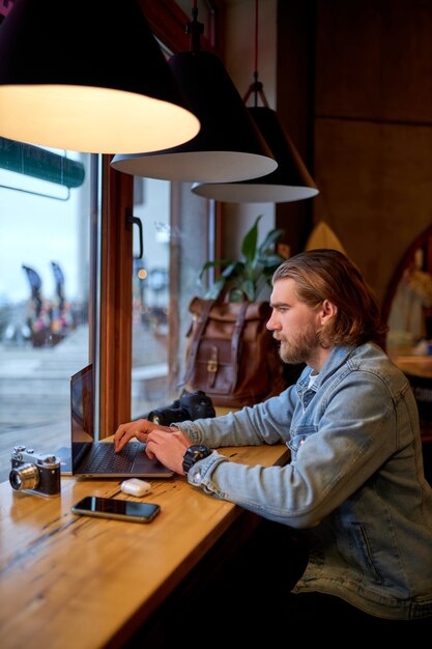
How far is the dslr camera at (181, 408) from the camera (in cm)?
201.2
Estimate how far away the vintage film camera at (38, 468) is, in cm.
133.6
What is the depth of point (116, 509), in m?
1.226
